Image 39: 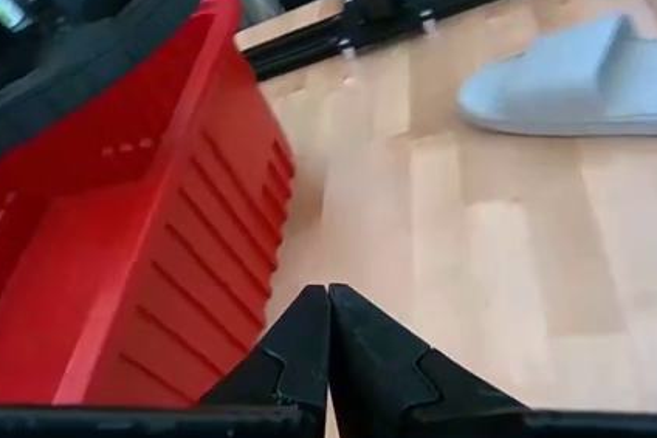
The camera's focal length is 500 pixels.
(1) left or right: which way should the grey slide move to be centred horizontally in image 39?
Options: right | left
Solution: left
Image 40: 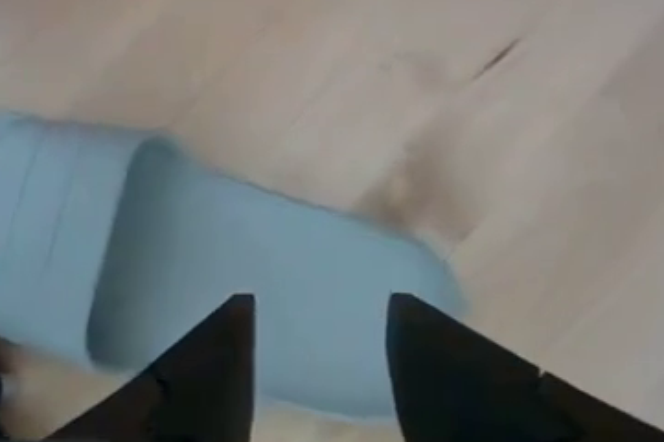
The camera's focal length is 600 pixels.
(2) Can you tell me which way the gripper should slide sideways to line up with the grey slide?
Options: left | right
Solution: left
